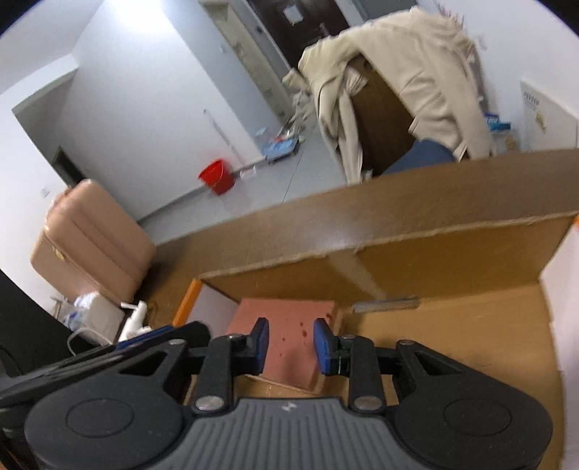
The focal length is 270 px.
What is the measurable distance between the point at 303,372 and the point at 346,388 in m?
0.035

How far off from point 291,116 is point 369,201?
3.639 m

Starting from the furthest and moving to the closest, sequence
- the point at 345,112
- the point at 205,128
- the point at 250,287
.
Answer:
1. the point at 205,128
2. the point at 345,112
3. the point at 250,287

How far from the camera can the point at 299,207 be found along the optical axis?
377 millimetres

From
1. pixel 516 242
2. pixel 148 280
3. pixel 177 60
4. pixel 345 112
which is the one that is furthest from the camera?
pixel 177 60

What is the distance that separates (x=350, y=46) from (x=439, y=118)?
320 millimetres

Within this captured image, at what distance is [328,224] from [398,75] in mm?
589

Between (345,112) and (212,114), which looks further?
(212,114)

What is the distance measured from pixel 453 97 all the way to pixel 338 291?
68.2 cm

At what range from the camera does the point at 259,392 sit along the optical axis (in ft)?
0.696

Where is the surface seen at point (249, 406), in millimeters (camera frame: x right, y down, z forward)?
(-10, 33, 53)

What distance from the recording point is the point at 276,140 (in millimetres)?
2696

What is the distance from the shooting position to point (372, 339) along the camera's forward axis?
197 mm

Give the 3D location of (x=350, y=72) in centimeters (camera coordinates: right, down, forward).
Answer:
(17.0, -54.4, 62.2)

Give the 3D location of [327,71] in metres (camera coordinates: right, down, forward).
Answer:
(0.103, -0.548, 0.631)

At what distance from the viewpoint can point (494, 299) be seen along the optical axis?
0.161 meters

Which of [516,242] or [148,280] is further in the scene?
[148,280]

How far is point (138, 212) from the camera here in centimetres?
355.5

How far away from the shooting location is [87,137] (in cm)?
255.5

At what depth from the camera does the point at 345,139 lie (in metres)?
0.742

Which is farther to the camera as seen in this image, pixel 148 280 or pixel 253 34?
pixel 253 34

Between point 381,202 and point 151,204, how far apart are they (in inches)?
148.66

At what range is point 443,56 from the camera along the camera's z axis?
46.9cm
